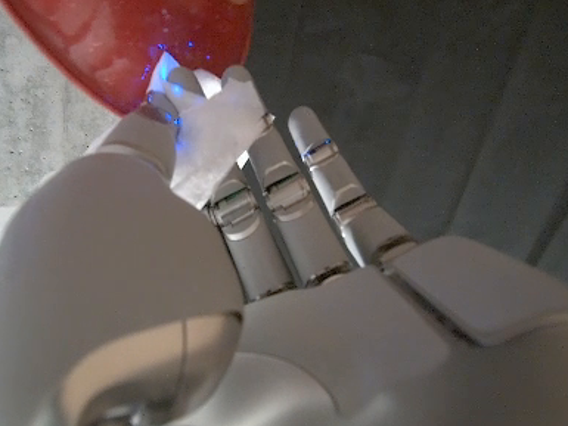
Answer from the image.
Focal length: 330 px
Depth reading at point column 511, row 22 in m? Digits only.
0.396
Depth reading at point column 505, row 227 in m? Digits only.
0.433
Depth reading at point column 502, row 218 in m? Digits only.
0.433
Depth reading at point column 348, row 127 in m? Digits only.
0.519
Depth reading at point column 552, row 182 in m? Digits only.
0.402
Depth reading at point column 345, row 6 in m? Digits only.
0.491
What's the depth of point column 353, row 145 in this frame in m? Digits only.
0.518
need distance point column 348, row 127 to point column 345, row 6
Report lengths in m. Digits only.
0.155
